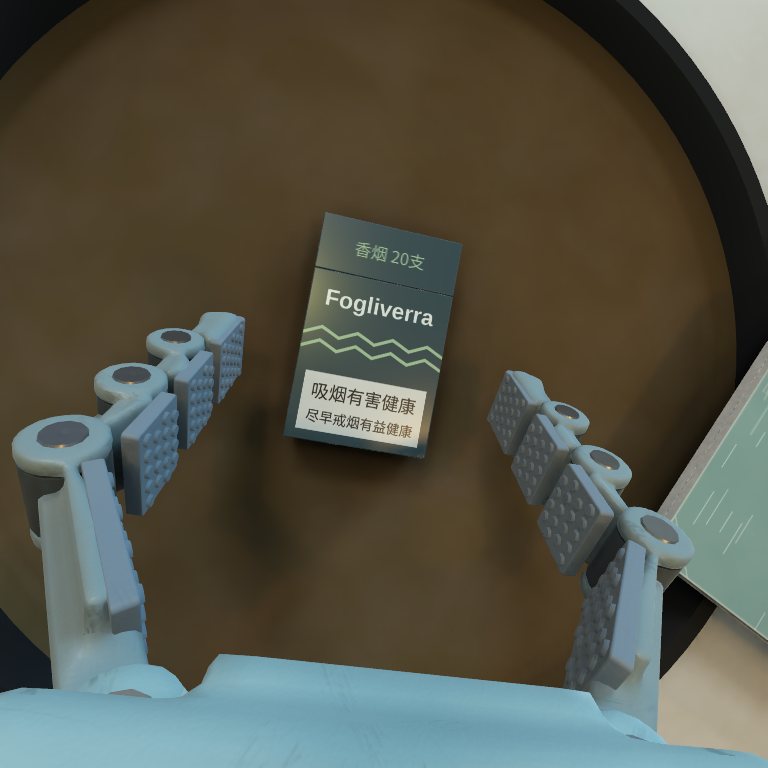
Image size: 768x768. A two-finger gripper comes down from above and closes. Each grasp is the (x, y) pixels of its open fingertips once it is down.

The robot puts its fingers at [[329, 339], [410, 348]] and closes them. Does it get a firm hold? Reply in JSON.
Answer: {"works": false, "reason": "too_narrow"}

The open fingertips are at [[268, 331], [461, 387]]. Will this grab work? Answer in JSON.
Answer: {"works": true}

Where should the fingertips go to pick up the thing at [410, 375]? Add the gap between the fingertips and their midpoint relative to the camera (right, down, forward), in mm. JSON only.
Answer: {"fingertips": [[278, 323], [457, 359]], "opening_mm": 79, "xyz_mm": [-6, -18, 185]}

